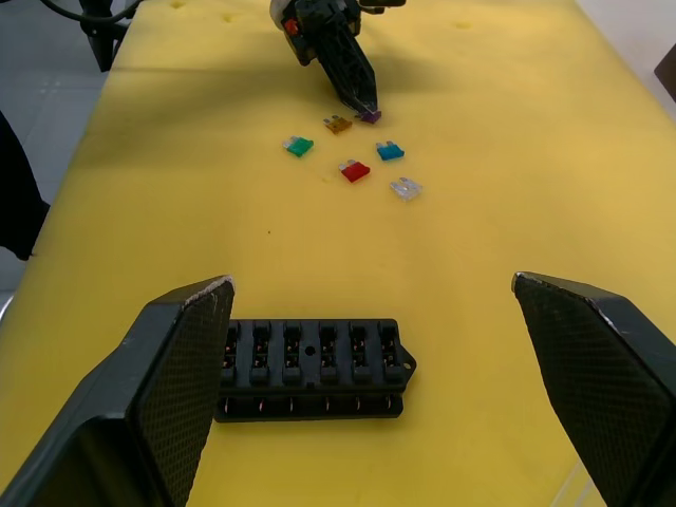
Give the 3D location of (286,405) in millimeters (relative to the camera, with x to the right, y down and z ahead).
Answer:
(-23, 70, 193)

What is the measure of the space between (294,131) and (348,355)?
198 millimetres

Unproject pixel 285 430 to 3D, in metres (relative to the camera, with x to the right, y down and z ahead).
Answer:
(-0.024, 0.086, 0.202)

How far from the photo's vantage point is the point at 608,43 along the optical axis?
444mm

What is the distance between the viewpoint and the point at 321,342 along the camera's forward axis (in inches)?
7.74

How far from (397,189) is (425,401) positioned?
14.8 centimetres

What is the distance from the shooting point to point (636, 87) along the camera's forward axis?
39.9 cm

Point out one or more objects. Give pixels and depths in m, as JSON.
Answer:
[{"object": "fuse box", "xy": [314, 370], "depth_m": 0.187}]

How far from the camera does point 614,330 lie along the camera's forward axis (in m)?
0.07

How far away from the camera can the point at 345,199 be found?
11.28 inches

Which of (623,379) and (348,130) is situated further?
(348,130)

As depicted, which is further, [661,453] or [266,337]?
[266,337]

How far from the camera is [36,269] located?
24.4 cm

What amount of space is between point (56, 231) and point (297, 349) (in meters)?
0.18

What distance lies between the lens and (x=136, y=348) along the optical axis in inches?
2.53

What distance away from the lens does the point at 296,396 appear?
0.19 metres

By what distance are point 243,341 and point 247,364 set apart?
1.3cm
